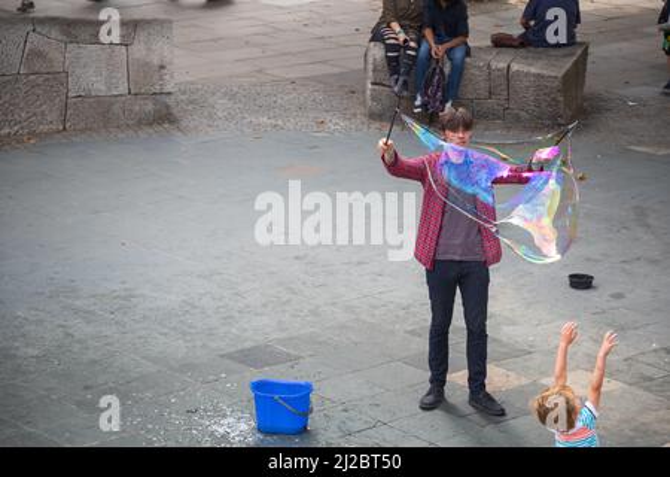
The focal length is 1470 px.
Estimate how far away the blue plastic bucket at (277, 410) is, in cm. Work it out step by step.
Opposite edges: (250, 389), (313, 389)
True size: about 30.7 cm
Size in pixels = 313 - 250 = 63 px
Distance = focal length * true size / size in pixels = 1470 * 30.7 / 63 = 716.3 cm
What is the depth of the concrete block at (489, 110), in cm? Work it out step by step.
Opposite edges: (470, 107), (505, 108)
True size: about 33.4 cm
Size in pixels = sqrt((505 - 470)^2 + (108 - 107)^2) = 35 px
Distance = focal length * true size / size in pixels = 1470 * 33.4 / 35 = 1402.8 cm
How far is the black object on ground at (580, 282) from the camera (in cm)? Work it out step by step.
Opposite edges: (568, 280), (593, 282)
True size: about 16.7 cm
Size in pixels = sqrt((593 - 568)^2 + (282 - 280)^2) = 25 px
Distance = focal length * true size / size in pixels = 1470 * 16.7 / 25 = 982.0 cm
